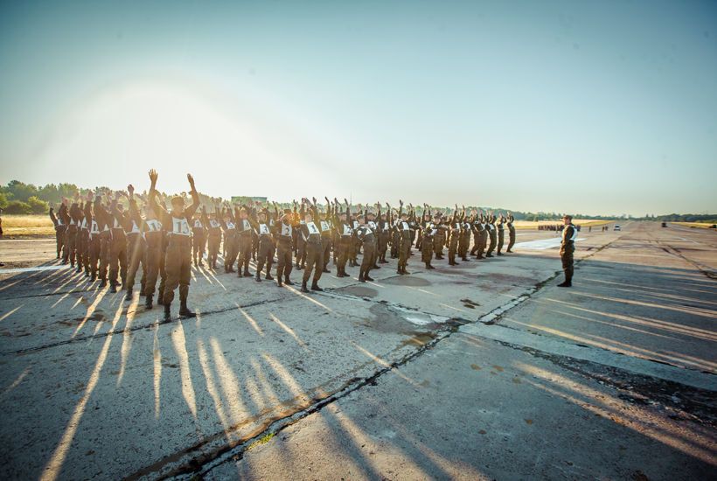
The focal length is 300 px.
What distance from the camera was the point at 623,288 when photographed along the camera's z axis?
363 inches

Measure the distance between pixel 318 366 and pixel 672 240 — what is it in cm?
4774

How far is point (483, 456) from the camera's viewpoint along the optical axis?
2533mm

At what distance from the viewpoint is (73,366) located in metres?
3.79

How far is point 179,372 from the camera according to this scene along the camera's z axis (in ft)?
12.3

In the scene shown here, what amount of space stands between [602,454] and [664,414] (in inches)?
48.4

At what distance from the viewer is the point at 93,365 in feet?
12.6

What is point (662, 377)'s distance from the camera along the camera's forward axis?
3.90m

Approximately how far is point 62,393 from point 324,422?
2.90 m

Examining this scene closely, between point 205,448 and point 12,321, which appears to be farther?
point 12,321

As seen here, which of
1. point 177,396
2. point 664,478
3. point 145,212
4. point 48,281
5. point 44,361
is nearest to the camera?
point 664,478

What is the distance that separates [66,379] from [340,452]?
11.2ft

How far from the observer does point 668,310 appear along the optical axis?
6977mm

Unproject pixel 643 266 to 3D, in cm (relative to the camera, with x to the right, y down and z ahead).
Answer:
(1332, 120, 1397)

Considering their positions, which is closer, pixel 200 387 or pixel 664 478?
pixel 664 478

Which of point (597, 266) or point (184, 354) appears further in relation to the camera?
point (597, 266)

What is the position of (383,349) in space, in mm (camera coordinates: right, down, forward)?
(375, 1637, 4500)

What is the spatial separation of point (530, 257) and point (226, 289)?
50.6ft

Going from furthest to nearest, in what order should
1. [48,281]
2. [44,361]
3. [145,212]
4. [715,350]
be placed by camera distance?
[48,281] → [145,212] → [715,350] → [44,361]

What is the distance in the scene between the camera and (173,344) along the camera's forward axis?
455 cm

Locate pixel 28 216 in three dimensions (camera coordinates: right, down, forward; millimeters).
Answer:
(-41905, -3053, 38000)

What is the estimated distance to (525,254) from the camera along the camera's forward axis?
59.3ft

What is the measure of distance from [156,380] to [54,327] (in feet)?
10.3
